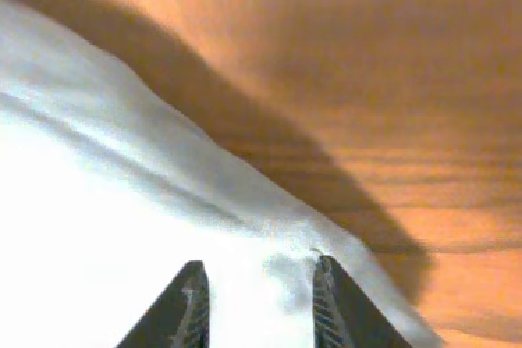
Distance from the claw tips to the white garment @ <25, 190> is estimated at 13cm.
